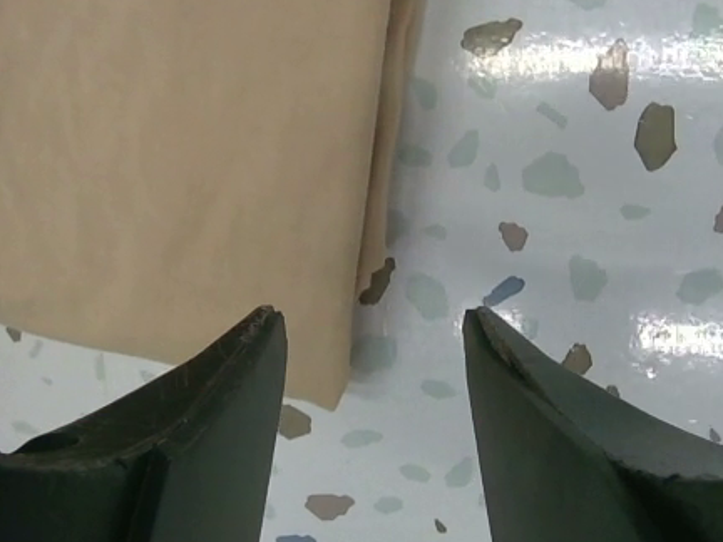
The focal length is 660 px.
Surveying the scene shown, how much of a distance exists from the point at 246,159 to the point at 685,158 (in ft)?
0.49

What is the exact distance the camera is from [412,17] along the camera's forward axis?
21.5cm

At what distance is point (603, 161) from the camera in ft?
0.68

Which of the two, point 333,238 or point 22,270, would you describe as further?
point 22,270

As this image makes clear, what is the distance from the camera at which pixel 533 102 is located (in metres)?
0.21

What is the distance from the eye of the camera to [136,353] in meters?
0.27

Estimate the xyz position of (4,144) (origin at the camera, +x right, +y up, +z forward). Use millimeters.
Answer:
(-150, 53, 275)

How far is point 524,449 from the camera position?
0.09m

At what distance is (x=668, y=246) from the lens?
207 millimetres

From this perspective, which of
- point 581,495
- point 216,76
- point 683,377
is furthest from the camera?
point 216,76

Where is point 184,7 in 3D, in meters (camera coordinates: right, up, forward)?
(-0.065, 0.096, 0.237)

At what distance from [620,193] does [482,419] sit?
0.11 m

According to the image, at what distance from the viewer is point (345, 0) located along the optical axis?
218mm

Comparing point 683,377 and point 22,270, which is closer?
point 683,377

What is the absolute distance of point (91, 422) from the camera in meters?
0.08

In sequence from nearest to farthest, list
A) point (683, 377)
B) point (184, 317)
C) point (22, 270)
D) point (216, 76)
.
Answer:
point (683, 377) → point (216, 76) → point (184, 317) → point (22, 270)

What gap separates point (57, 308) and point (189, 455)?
0.765ft

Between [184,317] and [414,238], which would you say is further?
[184,317]

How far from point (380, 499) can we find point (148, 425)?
19.4 centimetres

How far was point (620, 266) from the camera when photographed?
8.39 inches

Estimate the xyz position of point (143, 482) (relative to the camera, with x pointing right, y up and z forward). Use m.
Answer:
(-0.021, -0.020, 0.064)

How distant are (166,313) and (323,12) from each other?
0.429ft

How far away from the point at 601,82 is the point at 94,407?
9.60 inches
